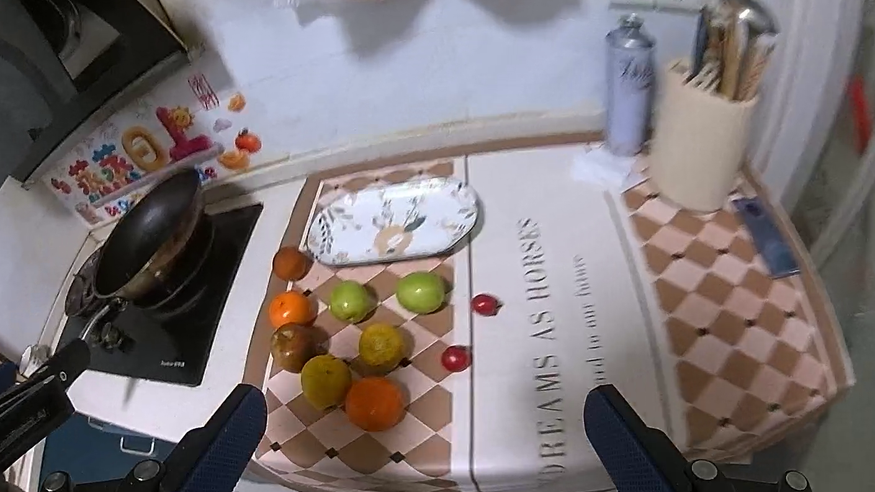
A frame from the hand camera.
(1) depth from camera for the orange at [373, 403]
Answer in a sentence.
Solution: The distance from the camera to the orange at [373, 403] comes out to 40.8 centimetres.
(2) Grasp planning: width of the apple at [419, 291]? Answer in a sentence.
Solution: To grasp the apple at [419, 291], the gripper must open about 6.4 centimetres.
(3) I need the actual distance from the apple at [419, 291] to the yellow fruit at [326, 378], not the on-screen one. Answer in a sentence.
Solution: The Euclidean distance from the apple at [419, 291] to the yellow fruit at [326, 378] measures 15.8 centimetres.
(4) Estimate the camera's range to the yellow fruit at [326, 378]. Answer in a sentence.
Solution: Judging by eye, the yellow fruit at [326, 378] is 42.5 centimetres from the camera.
